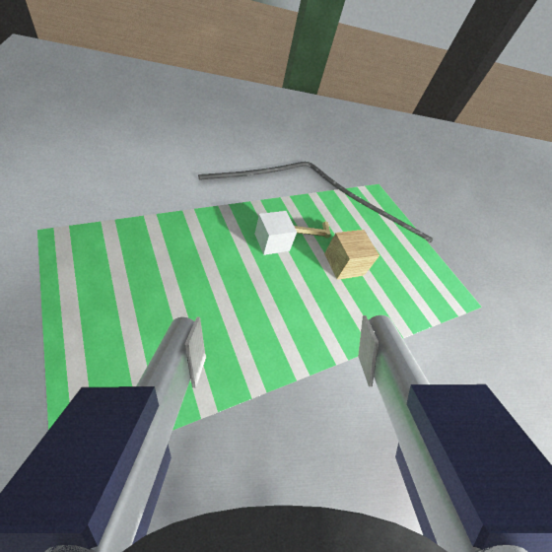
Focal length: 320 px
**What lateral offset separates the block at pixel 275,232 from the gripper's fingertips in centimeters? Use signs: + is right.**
-0.5

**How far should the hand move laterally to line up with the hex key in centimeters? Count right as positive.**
4.3

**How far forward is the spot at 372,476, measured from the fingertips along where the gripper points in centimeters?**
3.5

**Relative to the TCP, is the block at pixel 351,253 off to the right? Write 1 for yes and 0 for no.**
1

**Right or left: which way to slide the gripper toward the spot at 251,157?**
left

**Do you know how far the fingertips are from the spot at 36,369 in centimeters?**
21.0

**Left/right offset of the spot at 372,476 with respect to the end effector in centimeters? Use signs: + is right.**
7.2

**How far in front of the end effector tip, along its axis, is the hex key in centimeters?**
24.6

